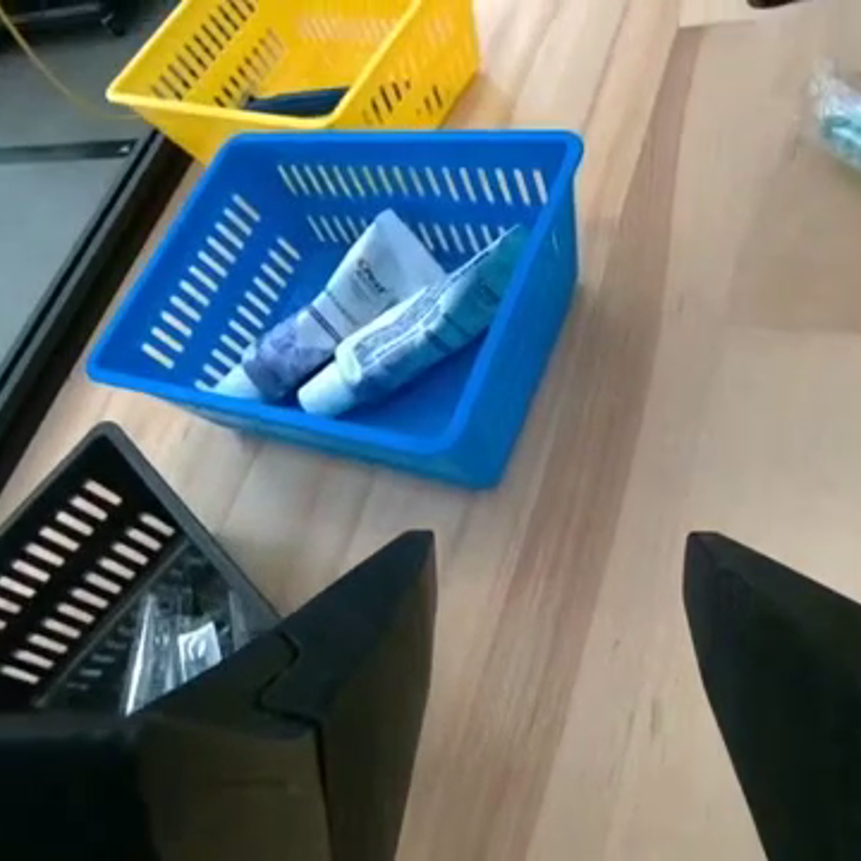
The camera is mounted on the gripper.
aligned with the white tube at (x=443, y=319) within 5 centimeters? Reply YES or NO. YES
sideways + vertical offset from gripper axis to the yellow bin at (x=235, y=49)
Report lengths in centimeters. Move 14.3 centimeters to the left and 10.8 centimeters up.
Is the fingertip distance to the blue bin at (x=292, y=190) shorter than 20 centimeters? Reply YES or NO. NO
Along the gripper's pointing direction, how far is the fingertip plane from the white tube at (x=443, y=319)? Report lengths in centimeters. The white tube at (x=443, y=319) is 16.5 centimeters ahead.
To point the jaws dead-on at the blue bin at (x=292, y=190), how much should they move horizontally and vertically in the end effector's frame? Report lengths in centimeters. The sideways and vertical offset from the gripper's axis to the blue bin at (x=292, y=190) is 9.2 centimeters to the left and 4.3 centimeters up.
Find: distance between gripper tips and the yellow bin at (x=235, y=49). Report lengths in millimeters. 383 millimeters in a straight line.
